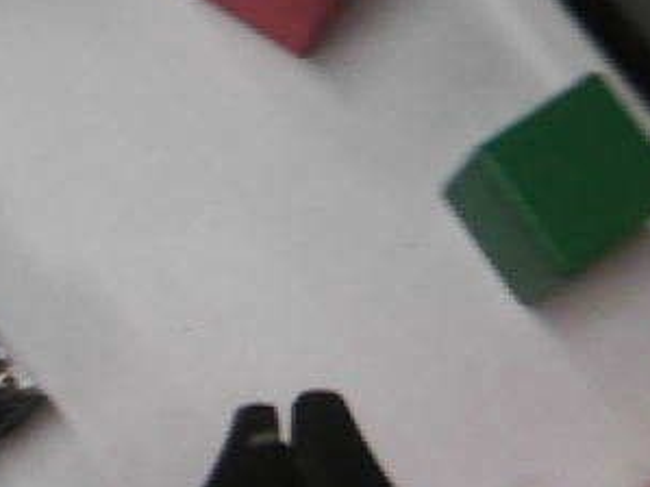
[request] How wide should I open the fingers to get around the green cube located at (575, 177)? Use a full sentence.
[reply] In reality, the green cube located at (575, 177) is 0.062 m wide.
